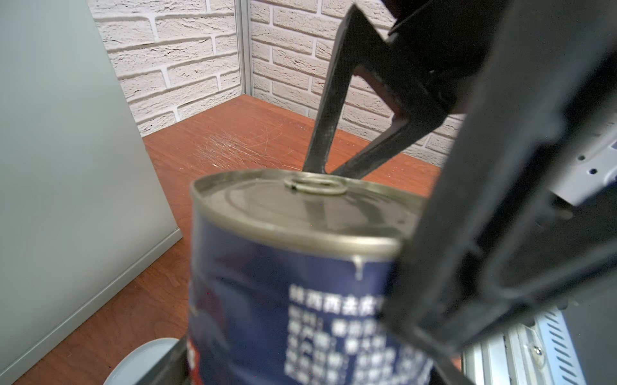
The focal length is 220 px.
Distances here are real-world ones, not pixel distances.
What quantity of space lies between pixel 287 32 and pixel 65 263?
688 mm

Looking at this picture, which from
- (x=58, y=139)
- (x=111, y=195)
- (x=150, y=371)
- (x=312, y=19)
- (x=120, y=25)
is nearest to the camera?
(x=150, y=371)

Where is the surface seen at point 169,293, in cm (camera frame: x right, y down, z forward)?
(-17.5, 11.4, 28.5)

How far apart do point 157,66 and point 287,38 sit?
35.7cm

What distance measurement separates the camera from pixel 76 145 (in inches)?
7.27

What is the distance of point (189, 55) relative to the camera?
1.882 ft

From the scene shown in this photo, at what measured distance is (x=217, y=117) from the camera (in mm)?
621

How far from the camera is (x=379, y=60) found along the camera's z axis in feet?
0.324

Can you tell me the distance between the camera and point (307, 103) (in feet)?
2.381

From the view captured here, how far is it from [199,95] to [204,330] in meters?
0.735

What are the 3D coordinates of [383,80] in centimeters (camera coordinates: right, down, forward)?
(3.8, -5.3, 10.1)

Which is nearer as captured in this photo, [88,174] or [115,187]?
[88,174]

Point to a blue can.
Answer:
(287,283)

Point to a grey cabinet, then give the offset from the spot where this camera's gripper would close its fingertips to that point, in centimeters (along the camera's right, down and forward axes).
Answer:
(67,167), offset (-20.0, -7.8, 9.0)

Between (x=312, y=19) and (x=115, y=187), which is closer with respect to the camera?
(x=115, y=187)

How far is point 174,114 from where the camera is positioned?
598mm

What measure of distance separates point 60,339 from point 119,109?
0.789 ft

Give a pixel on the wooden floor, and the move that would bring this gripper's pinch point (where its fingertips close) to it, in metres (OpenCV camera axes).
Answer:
[234,133], offset (-0.181, -0.216, 0.477)

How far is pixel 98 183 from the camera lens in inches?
8.28

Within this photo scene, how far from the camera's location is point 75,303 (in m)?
0.236
